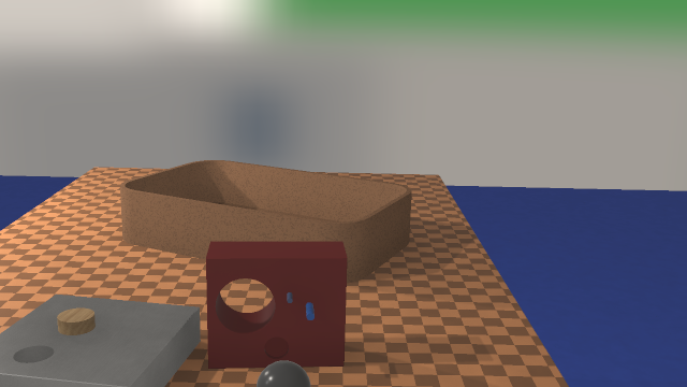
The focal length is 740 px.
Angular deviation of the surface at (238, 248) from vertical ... 90 degrees
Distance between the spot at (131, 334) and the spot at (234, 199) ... 18.4 inches
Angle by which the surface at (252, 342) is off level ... 90 degrees
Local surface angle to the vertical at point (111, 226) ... 90 degrees
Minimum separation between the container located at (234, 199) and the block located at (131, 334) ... 6.6 inches
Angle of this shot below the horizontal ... 14 degrees
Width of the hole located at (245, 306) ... 1.8 inches
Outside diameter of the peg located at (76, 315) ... 1.1 inches
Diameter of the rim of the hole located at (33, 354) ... 1.1 inches
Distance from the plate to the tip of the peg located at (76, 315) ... 0.4 inches
